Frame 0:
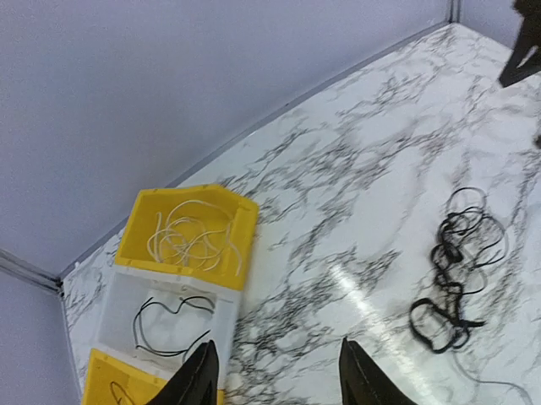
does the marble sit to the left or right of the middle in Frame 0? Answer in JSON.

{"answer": "right"}

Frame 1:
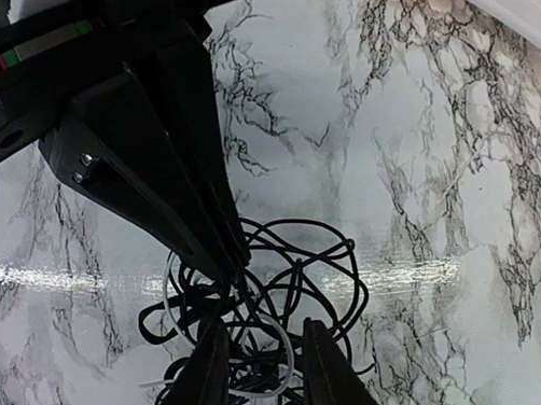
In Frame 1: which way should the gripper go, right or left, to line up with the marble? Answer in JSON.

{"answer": "right"}

